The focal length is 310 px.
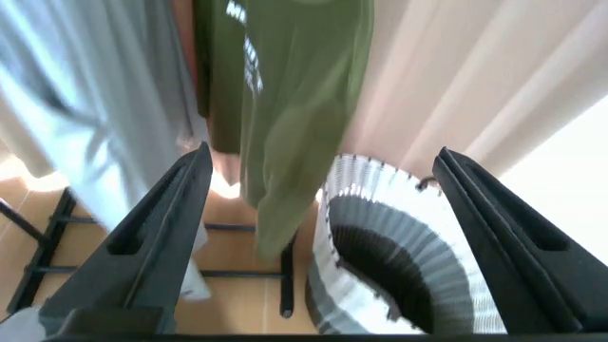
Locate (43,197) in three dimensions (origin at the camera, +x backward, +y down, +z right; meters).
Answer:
(-0.994, 0.085, -0.838)

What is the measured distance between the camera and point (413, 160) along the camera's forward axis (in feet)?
3.091

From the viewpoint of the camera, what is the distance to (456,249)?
76.7 cm

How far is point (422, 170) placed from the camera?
96.9 centimetres

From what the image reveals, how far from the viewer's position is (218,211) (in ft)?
3.426

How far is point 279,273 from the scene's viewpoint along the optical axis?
3.222 ft

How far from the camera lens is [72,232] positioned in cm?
95.8

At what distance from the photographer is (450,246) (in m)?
0.779

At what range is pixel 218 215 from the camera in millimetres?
1037

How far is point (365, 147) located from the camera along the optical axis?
913mm
